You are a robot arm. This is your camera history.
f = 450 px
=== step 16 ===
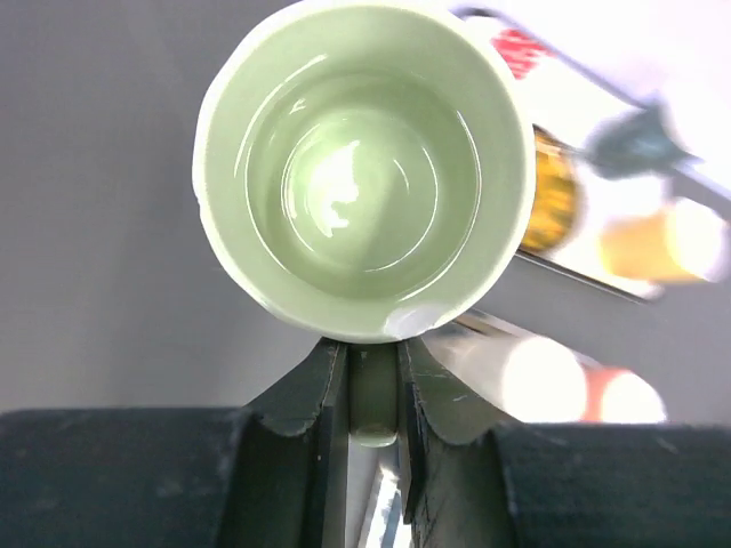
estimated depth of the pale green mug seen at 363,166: 0.151m
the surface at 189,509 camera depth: 0.030m
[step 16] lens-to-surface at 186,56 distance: 0.375m
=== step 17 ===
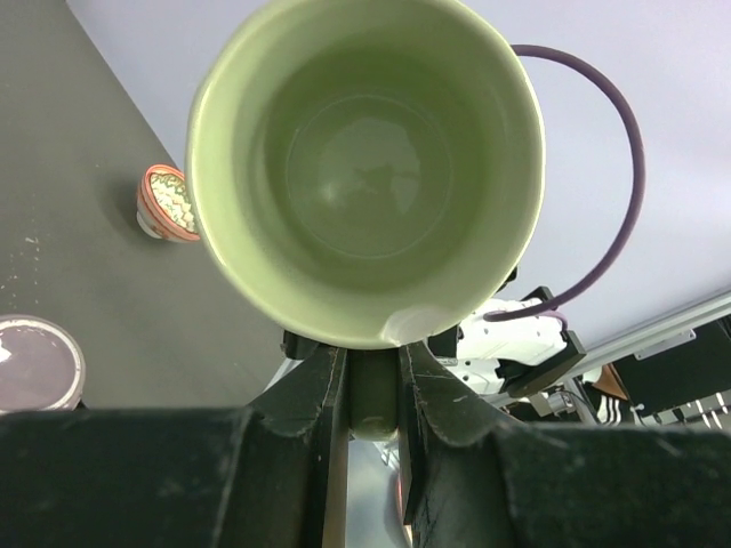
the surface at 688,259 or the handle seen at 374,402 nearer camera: the handle seen at 374,402
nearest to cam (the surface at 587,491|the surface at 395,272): the surface at 587,491
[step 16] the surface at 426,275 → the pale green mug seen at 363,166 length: 0.043m
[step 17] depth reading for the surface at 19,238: 0.440m
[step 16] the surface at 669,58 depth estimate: 0.519m
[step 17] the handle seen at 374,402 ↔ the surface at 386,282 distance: 0.040m
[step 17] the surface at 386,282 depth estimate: 0.147m
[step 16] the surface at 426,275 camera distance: 0.142m
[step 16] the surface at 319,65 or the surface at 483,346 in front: the surface at 319,65
